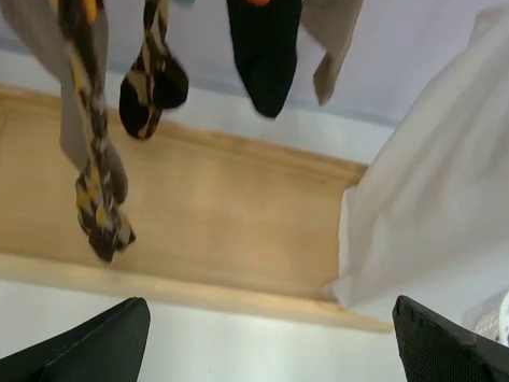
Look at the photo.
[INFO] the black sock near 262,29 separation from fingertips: 26.9 cm
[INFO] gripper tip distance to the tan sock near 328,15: 31.5 cm
